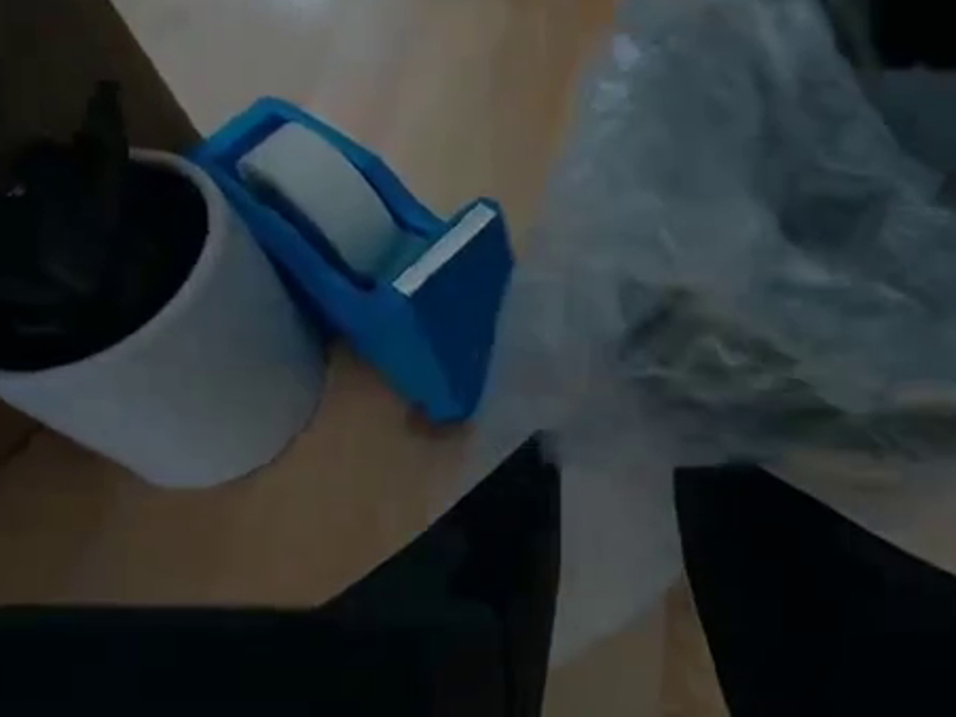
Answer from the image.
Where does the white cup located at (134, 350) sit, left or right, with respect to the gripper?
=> left
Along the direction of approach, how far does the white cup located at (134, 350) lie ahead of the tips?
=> about 5.5 cm
